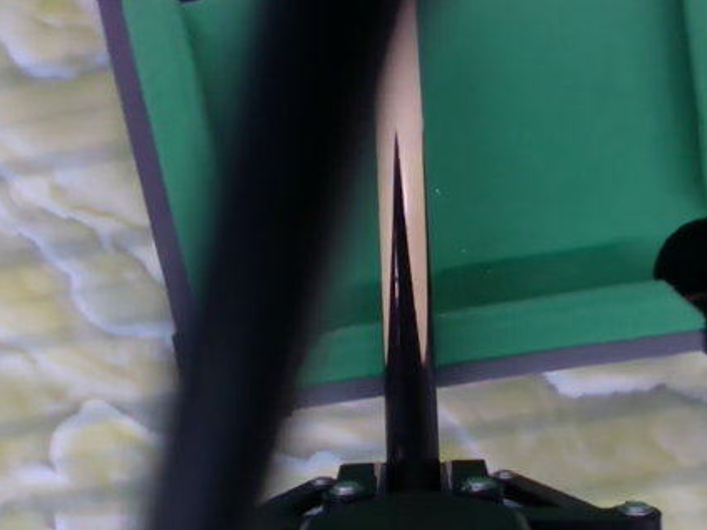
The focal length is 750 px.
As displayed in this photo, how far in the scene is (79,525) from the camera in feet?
1.243

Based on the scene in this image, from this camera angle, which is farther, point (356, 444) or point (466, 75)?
point (356, 444)

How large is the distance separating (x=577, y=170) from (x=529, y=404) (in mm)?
124

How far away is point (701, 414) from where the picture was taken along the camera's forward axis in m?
0.344

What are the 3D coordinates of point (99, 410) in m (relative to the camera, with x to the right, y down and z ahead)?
(-0.120, 0.069, 0.369)

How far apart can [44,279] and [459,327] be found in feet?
0.657

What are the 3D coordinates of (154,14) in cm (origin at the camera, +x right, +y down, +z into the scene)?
(-6.8, -8.6, 26.7)

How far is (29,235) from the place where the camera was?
0.358m

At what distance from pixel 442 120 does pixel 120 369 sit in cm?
19.4

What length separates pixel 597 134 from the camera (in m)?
0.276

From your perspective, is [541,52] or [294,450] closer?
[541,52]

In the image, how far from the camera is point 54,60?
1.129 feet

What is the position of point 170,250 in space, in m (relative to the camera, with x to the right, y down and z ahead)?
(-0.064, -0.005, 0.271)

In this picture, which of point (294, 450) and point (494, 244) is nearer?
point (494, 244)

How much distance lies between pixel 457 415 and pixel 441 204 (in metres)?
0.118

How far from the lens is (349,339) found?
269 mm

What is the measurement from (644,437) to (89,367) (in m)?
0.264

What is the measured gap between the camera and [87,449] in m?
0.372

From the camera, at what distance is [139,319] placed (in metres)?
0.360

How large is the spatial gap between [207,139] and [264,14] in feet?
0.162

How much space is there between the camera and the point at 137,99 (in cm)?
27.1
